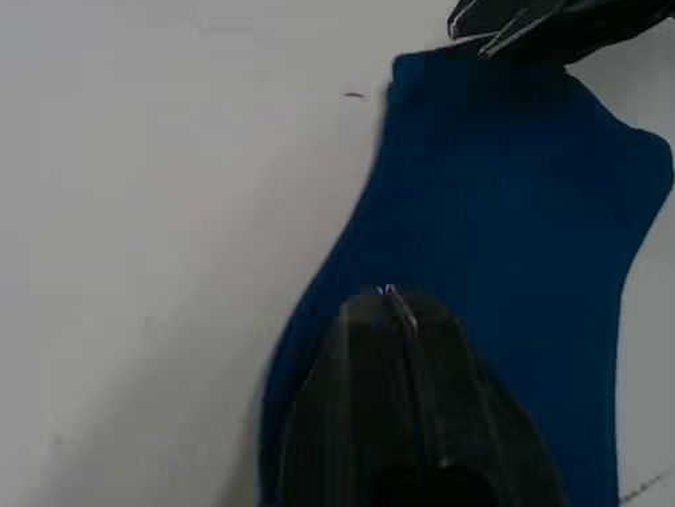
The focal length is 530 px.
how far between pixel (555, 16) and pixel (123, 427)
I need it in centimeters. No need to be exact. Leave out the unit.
15
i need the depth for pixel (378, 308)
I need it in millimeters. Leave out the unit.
77
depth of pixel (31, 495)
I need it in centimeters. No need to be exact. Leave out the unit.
11
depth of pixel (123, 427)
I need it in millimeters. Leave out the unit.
120
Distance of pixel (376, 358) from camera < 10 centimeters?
yes
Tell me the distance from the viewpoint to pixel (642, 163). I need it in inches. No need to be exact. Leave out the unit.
7
